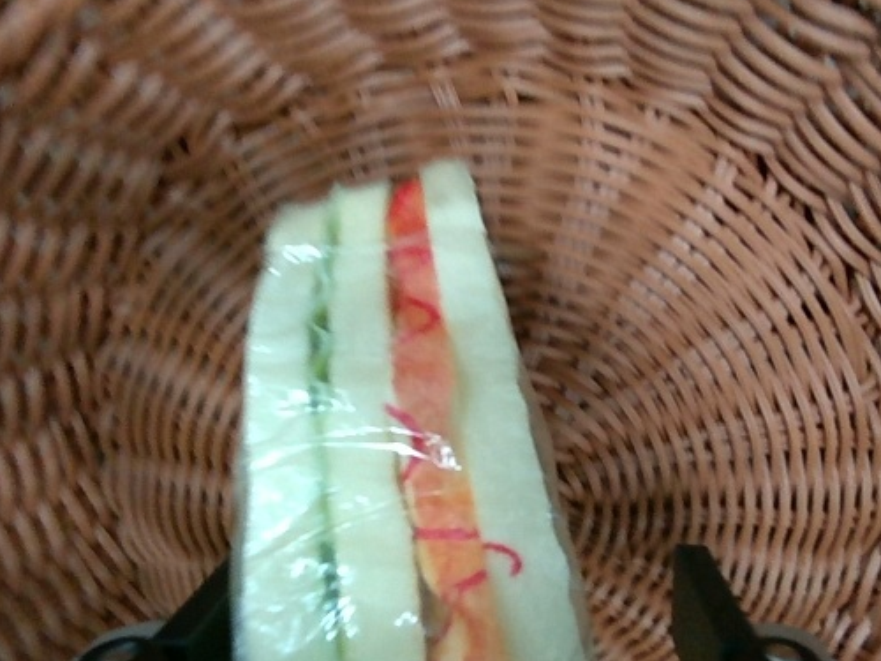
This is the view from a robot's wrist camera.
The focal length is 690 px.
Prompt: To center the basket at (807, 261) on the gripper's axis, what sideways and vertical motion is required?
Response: right 8.2 cm / up 6.9 cm

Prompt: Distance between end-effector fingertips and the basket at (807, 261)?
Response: approx. 10.9 cm

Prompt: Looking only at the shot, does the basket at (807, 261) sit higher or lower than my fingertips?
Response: higher

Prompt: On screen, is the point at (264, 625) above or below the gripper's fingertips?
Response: below

